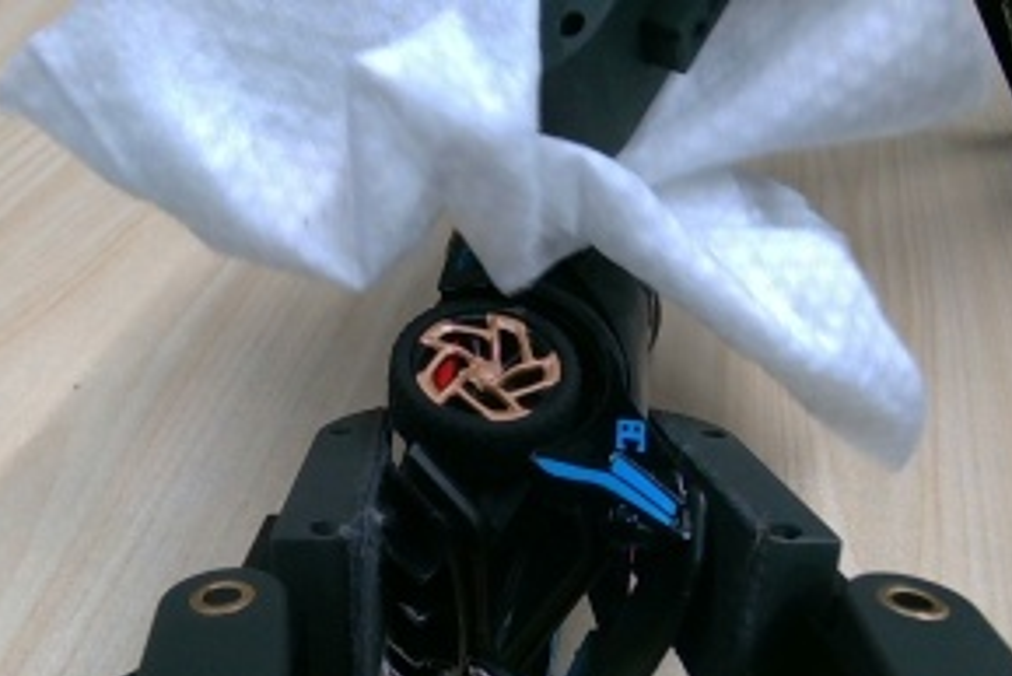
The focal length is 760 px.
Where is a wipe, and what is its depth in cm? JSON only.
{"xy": [313, 124], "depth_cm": 8.2}
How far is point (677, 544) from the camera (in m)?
0.08
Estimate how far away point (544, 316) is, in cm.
8.6
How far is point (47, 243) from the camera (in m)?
0.19
